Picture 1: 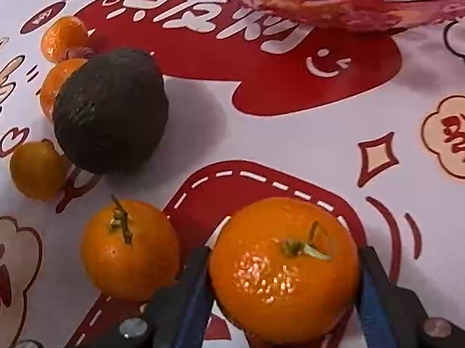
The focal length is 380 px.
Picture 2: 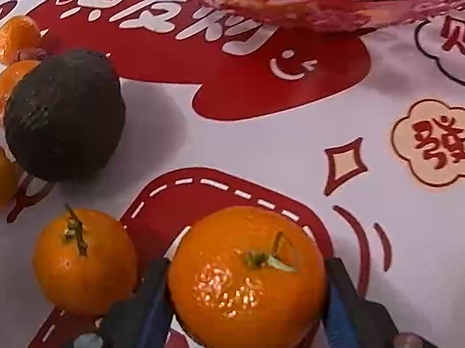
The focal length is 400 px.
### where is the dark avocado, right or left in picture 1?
Left

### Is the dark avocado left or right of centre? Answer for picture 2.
Left

